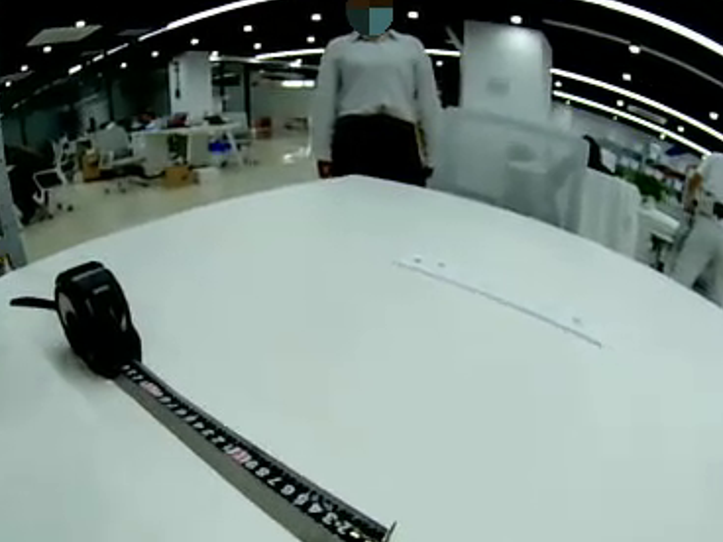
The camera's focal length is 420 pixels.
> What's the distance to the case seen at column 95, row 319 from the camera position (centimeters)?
27.5 cm.
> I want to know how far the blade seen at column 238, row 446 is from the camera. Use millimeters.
223 mm.
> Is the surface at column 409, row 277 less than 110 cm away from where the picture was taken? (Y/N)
Y.
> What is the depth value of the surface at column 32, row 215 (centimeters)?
339.7 cm.
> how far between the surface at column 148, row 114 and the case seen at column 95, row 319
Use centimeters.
619.1 cm.
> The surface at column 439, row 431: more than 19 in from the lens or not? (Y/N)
N.
